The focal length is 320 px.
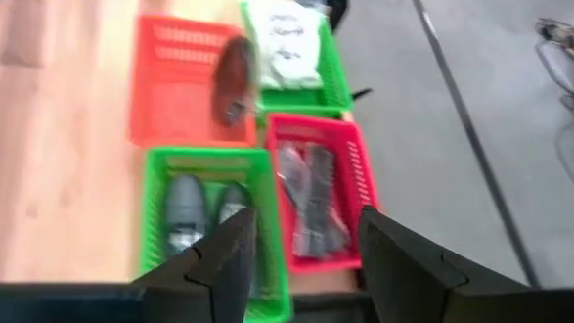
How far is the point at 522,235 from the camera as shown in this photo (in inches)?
63.29

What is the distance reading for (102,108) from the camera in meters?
0.33

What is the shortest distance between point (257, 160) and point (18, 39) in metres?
0.29

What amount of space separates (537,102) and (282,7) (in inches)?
95.04

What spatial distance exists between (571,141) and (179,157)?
261.5cm

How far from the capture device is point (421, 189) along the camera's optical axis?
4.998 feet

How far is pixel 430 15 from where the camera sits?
7.090 ft

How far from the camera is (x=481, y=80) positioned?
203.9 cm

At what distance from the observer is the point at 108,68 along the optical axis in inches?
13.86

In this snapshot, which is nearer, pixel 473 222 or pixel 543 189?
pixel 473 222

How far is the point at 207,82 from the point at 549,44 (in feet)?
10.16

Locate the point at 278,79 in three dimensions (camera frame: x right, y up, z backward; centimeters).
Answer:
(-1.1, 9.9, -38.5)

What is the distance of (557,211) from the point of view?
1759 mm

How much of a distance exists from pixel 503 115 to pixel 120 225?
225.1 cm

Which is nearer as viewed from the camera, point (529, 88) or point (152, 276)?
point (152, 276)

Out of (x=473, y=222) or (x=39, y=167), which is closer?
(x=39, y=167)

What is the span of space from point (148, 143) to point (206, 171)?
61 mm

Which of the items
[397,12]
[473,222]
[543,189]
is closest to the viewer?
[473,222]

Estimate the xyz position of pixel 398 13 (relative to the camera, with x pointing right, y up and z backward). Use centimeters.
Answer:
(70.8, 94.4, -204.9)

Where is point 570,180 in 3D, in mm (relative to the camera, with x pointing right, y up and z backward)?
(1662, -112, -1906)

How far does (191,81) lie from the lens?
0.38 m

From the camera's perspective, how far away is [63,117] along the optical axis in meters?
0.31

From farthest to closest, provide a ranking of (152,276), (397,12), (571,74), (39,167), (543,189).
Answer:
(571,74), (397,12), (543,189), (39,167), (152,276)
